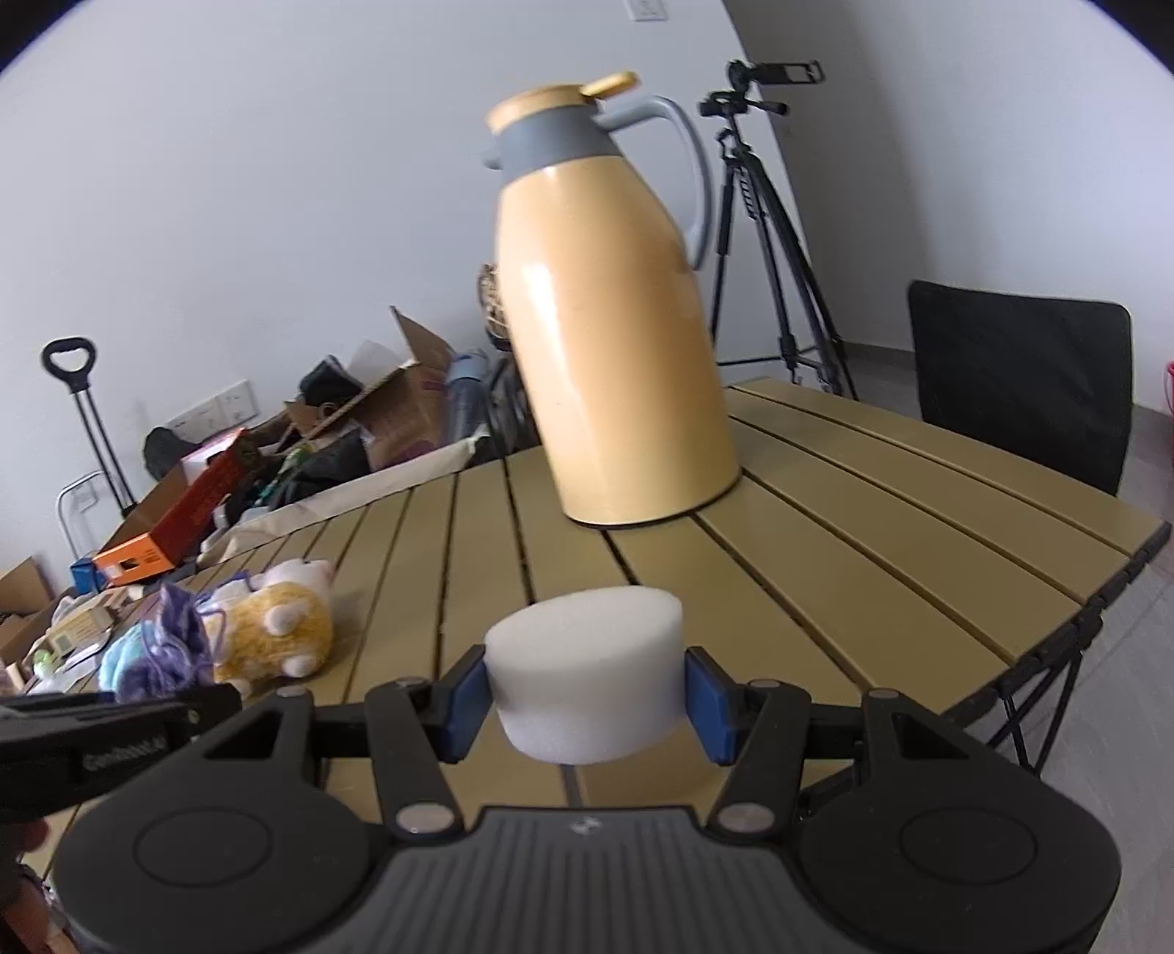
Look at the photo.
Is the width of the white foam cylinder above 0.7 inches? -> Yep.
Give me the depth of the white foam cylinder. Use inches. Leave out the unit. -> 4.5
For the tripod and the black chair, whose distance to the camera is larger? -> tripod
